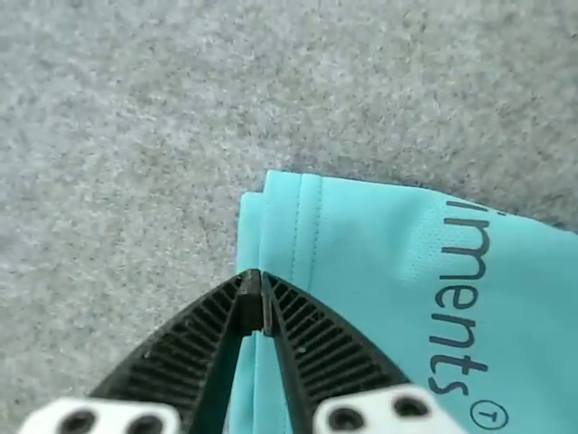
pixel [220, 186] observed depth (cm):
15
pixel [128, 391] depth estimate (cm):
8
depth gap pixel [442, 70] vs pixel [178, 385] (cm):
5
